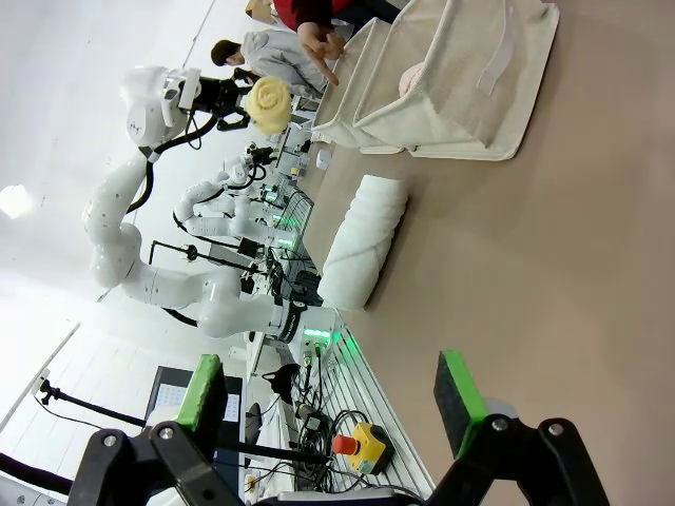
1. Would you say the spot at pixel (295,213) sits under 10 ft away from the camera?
yes
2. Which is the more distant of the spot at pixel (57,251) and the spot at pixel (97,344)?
spot at pixel (57,251)
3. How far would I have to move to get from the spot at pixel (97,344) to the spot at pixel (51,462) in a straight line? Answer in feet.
5.7
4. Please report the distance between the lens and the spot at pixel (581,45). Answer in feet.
1.0
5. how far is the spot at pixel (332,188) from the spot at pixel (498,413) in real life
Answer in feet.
3.3
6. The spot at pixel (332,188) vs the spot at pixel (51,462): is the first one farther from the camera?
no
